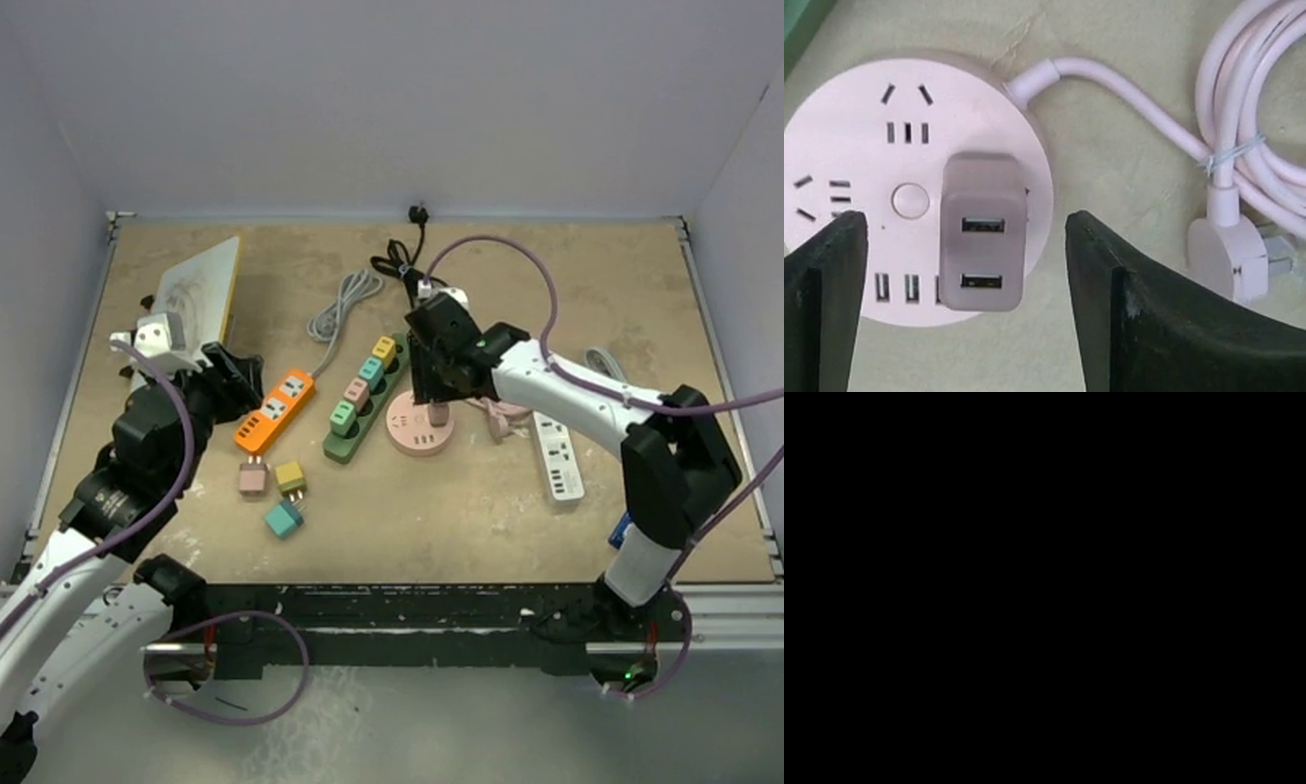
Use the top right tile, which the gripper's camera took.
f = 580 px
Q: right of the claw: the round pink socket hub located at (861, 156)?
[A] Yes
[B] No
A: [B] No
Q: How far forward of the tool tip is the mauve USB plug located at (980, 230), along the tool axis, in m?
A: 0.011 metres
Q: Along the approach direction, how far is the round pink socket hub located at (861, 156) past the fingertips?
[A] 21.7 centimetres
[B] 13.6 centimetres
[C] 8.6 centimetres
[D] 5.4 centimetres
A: [D] 5.4 centimetres
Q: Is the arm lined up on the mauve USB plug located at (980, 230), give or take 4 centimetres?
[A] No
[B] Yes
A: [B] Yes
